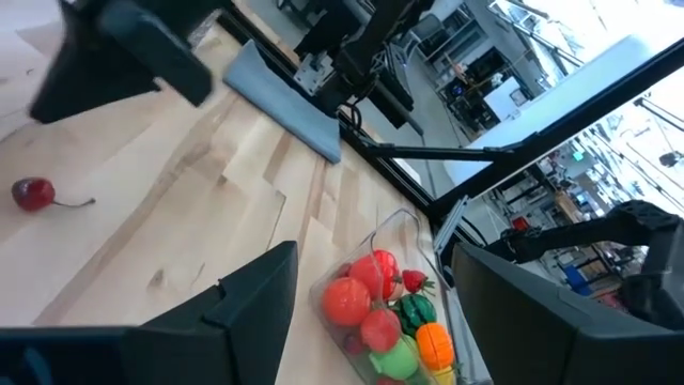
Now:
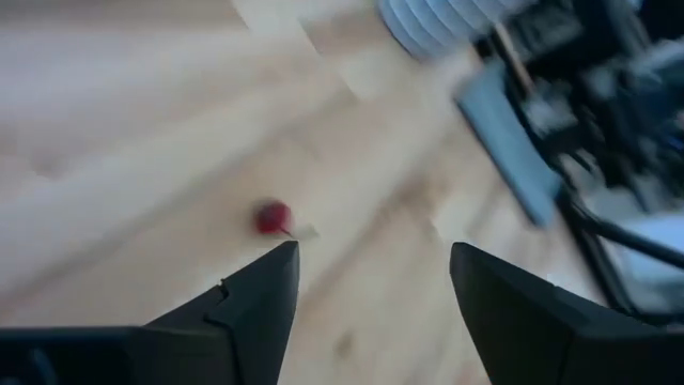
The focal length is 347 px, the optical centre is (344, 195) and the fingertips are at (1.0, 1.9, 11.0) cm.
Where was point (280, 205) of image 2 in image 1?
[42, 181]
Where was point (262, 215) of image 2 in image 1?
[20, 193]
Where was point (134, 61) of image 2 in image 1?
out of view
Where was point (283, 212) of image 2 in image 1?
[44, 187]
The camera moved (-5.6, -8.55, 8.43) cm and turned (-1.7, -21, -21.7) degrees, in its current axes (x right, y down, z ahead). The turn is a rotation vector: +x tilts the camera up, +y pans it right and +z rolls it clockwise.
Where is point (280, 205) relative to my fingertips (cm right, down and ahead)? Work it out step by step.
Match in image 1: (42, 181)
Lens distortion: small
With the camera's turn undone = (42, 181) rotated by (1.7, 21, 21.7) degrees = (236, 106)
Parallax in y = 106 - 205 = -99 px
Pixels from centre = 106 - 195 = -89 px
Depth = (focal length · move down - pixels from centre · move ahead) / parallax = (347 · (-8.55) - (-89) · 8.43) / (-99) = (-2966.85 - (-750.27)) / (-99) = -2216.58 / (-99) = 22.4 cm
Right of the camera = (x - centre x) · depth / focal length = (280 - 344) · 22.4 / 347 = -4.1 cm
Down from the camera = (y - centre y) · depth / focal length = (205 - 195) · 22.4 / 347 = 0.6 cm
From the fingertips = (right, down, depth) - fingertips = (-4.1, 0.6, 22.4) - (1.0, 1.9, 11.0) = (-5.1, -1.3, 11.4) cm
Between the fingers? no
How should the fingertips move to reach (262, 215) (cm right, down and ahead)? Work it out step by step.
Match in image 1: (20, 193)
Lens distortion: small
With the camera's turn undone = (20, 193) rotated by (1.7, 21, 21.7) degrees = (220, 110)
Parallax in y = 110 - 215 = -105 px
Pixels from centre = 110 - 195 = -85 px
Depth = (focal length · move down - pixels from centre · move ahead) / parallax = (347 · (-8.55) - (-85) · 8.43) / (-105) = (-2966.85 - (-716.55)) / (-105) = -2250.3 / (-105) = 21.4 cm
Right of the camera = (x - centre x) · depth / focal length = (262 - 344) · 21.4 / 347 = -5.1 cm
Down from the camera = (y - centre y) · depth / focal length = (215 - 195) · 21.4 / 347 = 1.2 cm
From the fingertips = (right, down, depth) - fingertips = (-5.1, 1.2, 21.4) - (1.0, 1.9, 11.0) = (-6.1, -0.7, 10.4) cm
Between the fingers? no
